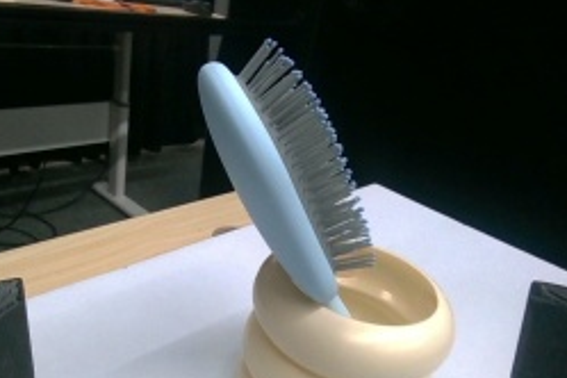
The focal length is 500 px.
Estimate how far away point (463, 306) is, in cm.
43.1
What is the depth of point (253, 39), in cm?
138.4
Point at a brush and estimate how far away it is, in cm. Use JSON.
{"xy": [269, 126], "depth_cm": 17.2}
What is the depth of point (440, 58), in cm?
119.3
